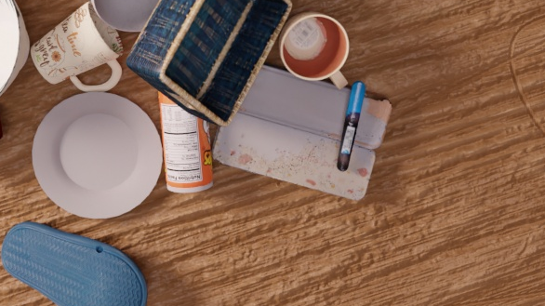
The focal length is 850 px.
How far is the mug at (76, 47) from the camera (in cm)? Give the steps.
Edges: (50, 83), (116, 30)
True span ≈ 11.0 cm
Span in pixels = √((116 - 50)² + (83 - 30)²) = 85 px
Depth = focal length · true span / span in pixels = 850 · 11.0 / 85 = 110.0 cm
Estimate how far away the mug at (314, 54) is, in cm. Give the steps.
Edges: (314, 12), (314, 80)
True span ≈ 8.8 cm
Span in pixels = 80 - 12 = 68 px
Depth = focal length · true span / span in pixels = 850 · 8.8 / 68 = 110.0 cm
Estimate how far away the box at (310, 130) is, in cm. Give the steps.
Edges: (219, 128), (372, 172)
True span ≈ 21.2 cm
Span in pixels = √((372 - 219)² + (172 - 128)²) = 159 px
Depth = focal length · true span / span in pixels = 850 · 21.2 / 159 = 113.3 cm
